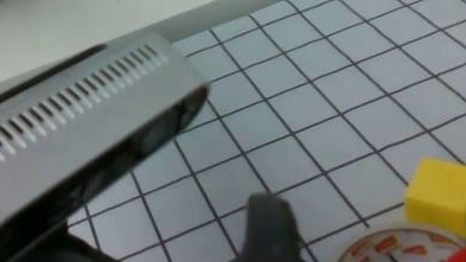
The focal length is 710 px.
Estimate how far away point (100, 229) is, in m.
0.470
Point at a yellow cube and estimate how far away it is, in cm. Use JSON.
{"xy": [445, 192], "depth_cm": 40.0}
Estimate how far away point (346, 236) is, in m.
0.422
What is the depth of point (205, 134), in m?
0.524
